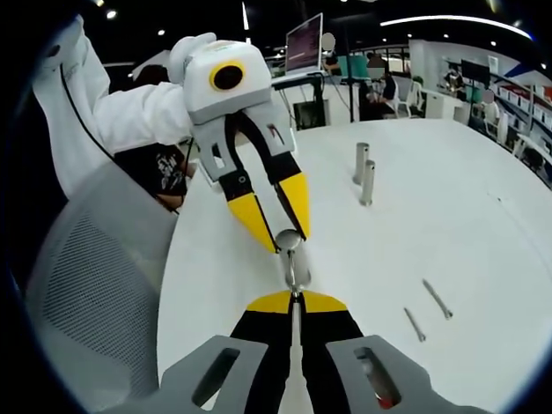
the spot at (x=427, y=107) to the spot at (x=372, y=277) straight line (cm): 346.9
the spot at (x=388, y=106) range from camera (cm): 166.2
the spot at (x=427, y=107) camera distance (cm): 200.6
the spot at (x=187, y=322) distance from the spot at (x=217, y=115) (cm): 20.6
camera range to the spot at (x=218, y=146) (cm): 14.6
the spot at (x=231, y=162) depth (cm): 14.2
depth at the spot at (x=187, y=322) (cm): 15.5
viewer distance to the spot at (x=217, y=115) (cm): 14.6
